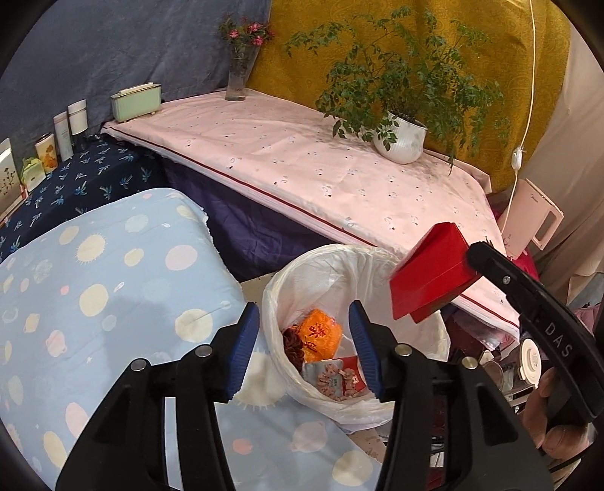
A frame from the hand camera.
Estimate how far from the lens the spot at column 299, row 81 is.
A) 354 mm
B) 227 mm
C) 862 mm
D) 553 mm
-> C
Which one's nearer, the spot at column 299, row 204 or the spot at column 142, row 108?
A) the spot at column 142, row 108
B) the spot at column 299, row 204
-> B
Of the spot at column 355, row 165 and the spot at column 282, row 221, is the latter farther from the camera?
A) Yes
B) No
-> A
